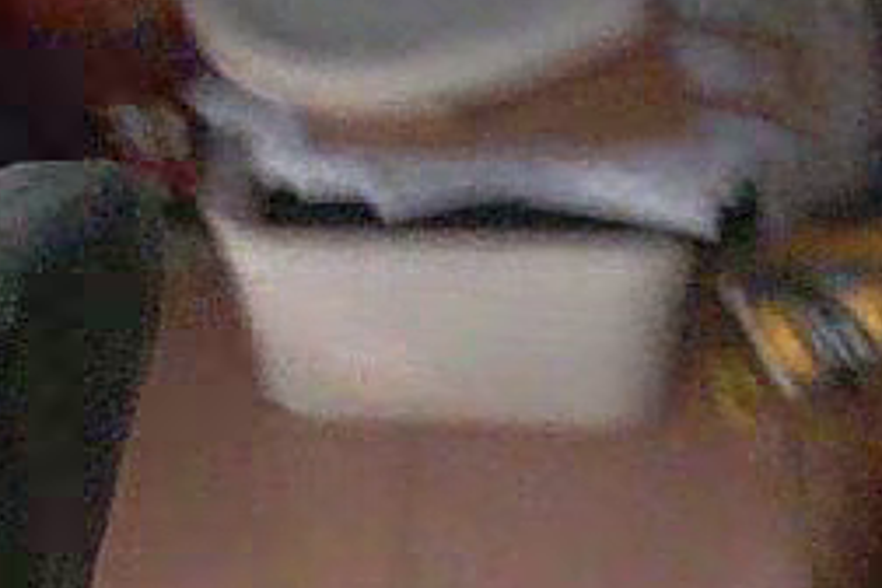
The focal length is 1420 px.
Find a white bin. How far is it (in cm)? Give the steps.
Location: (439, 267)
Opposite edges: (238, 306), (674, 344)
Span in the image = √((674 − 238)² + (344 − 306)²) = 438 px
Real span ≈ 30.1 cm
Depth = focal length × real span / span in the image = 1420 × 30.1 / 438 = 97.6 cm
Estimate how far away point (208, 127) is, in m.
0.935
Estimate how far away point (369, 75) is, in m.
0.892
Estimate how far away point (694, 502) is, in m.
0.997
